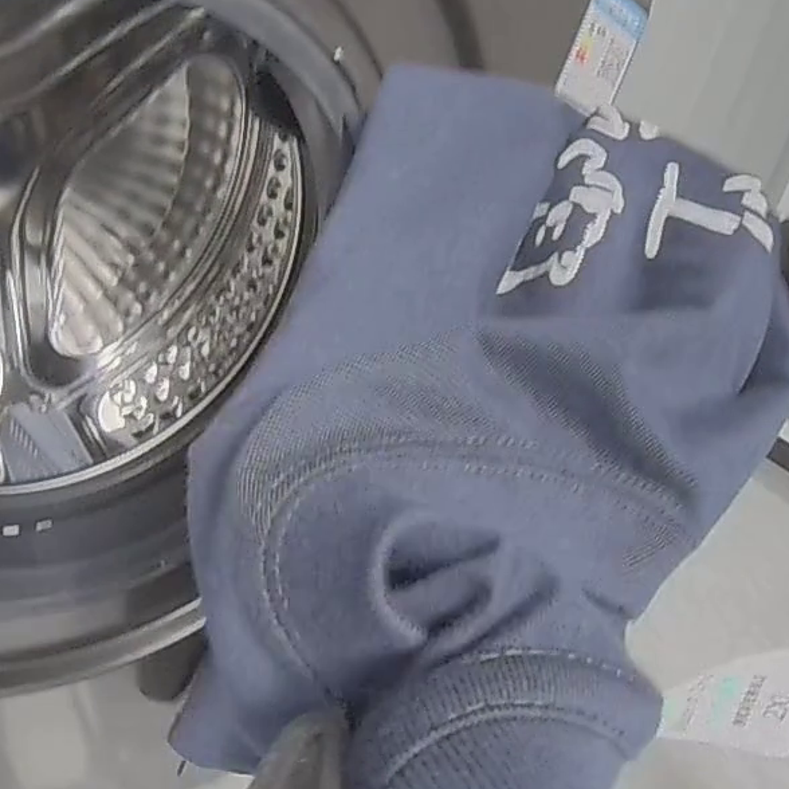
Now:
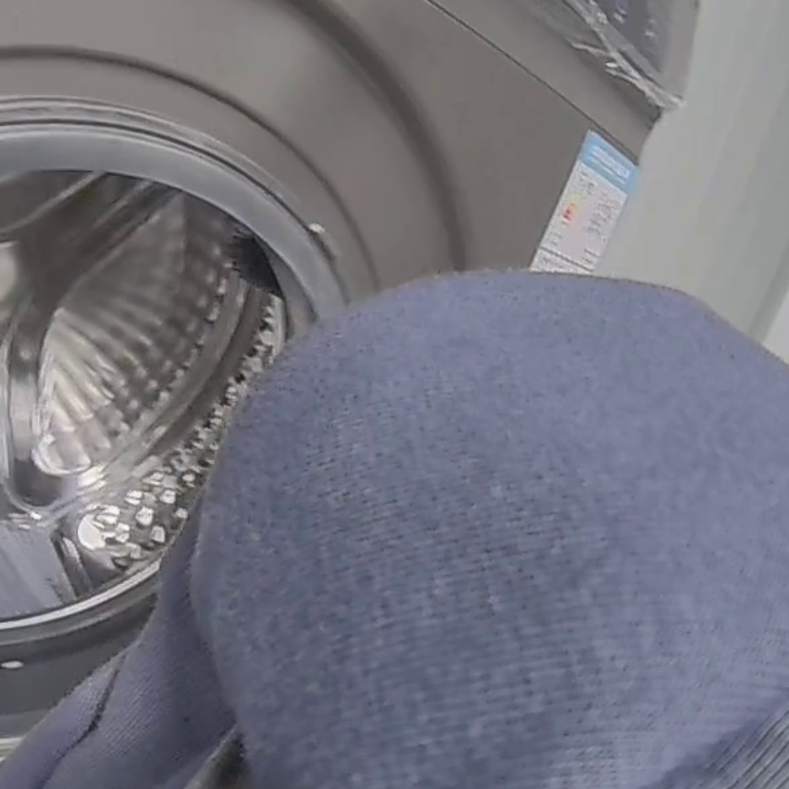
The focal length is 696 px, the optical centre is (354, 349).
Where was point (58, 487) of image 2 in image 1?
[74, 368]
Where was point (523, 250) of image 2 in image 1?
[539, 79]
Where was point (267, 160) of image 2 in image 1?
out of view
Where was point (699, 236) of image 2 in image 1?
[701, 123]
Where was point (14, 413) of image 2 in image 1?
[27, 296]
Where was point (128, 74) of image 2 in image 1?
out of view
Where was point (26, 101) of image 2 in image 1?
out of view
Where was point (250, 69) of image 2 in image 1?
out of view
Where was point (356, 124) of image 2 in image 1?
out of view
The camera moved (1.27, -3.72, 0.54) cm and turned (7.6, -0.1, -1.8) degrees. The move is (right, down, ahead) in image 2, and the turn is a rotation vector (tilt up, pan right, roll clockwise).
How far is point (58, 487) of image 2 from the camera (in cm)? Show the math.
In image 1: (74, 368)
Lens distortion: too large to triangulate
Depth by eye ~ 62.2 cm
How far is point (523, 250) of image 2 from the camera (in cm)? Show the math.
In image 1: (539, 79)
Lens distortion: too large to triangulate
Depth by eye ~ 39.1 cm
